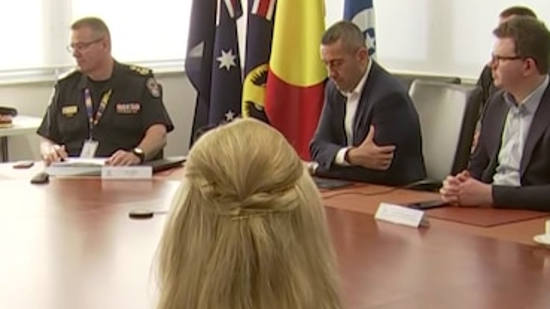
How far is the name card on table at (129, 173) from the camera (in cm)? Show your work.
Edges: (100, 174), (152, 173)
Actual size ≈ 20.9 cm
Size in the image = √((152 − 100)² + (174 − 173)²) = 52 px
Focal length ≈ 1190 px
Distance from the camera = focal length × actual size / size in the image = 1190 × 20.9 / 52 = 478.3 cm
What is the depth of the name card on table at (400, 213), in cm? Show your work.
Edges: (376, 210), (425, 221)
Actual size ≈ 15.7 cm
Size in the image = √((425 − 376)² + (221 − 210)²) = 50 px
Distance from the camera = focal length × actual size / size in the image = 1190 × 15.7 / 50 = 373.7 cm
